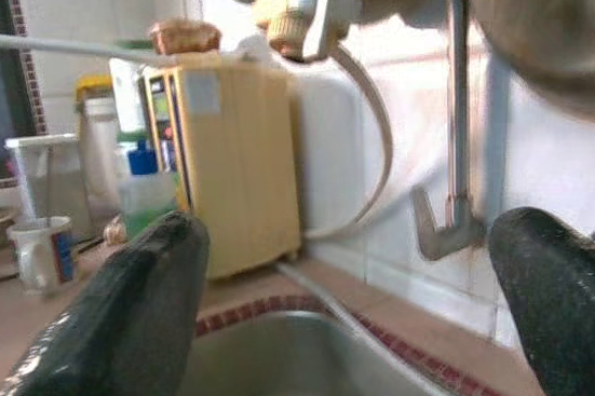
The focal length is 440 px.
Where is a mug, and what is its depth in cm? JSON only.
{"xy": [45, 255], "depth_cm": 57.8}
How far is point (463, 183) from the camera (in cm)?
38.4
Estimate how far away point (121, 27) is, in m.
0.987
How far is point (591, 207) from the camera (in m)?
0.326
